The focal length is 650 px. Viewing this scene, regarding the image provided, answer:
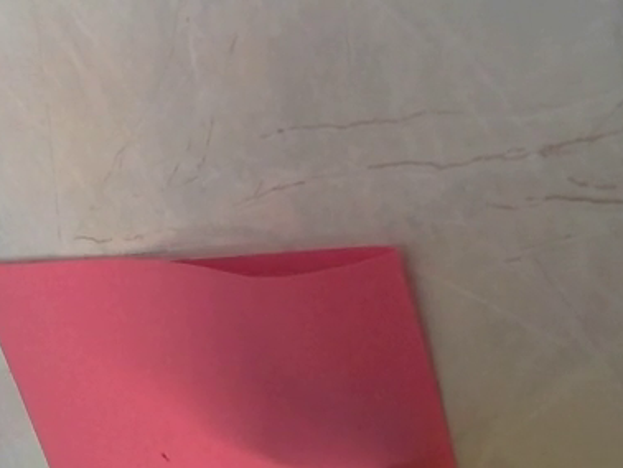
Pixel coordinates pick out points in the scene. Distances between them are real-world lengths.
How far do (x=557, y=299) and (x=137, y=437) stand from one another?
0.080m

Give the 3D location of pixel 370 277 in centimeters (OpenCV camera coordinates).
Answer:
(0.7, 0.5, 7.7)

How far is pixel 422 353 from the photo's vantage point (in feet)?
0.252

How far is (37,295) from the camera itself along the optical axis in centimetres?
11.7

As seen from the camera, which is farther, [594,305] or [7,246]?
[7,246]

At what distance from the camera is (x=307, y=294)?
0.082 m

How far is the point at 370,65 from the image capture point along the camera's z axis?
0.070m

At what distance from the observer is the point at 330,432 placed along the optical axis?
0.089 meters

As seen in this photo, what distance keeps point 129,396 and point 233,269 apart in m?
0.039

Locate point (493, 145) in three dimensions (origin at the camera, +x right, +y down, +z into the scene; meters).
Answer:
(0.018, -0.009, 0.066)

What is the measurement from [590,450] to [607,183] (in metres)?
0.030

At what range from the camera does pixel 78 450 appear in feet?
0.419

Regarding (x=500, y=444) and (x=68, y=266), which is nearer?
(x=500, y=444)

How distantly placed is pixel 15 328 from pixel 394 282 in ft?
0.280

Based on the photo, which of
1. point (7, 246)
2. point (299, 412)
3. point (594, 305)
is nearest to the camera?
point (594, 305)

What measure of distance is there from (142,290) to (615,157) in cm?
6.9

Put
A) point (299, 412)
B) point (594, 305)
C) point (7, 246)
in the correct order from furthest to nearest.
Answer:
point (7, 246)
point (299, 412)
point (594, 305)

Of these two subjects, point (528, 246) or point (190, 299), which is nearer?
point (528, 246)

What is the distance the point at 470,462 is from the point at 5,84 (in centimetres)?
8.9

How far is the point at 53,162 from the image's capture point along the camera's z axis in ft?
0.335

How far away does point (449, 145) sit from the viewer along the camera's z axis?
0.068 metres

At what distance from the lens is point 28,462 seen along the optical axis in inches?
5.60

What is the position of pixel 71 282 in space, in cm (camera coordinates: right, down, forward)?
(-4.1, 0.8, 11.0)
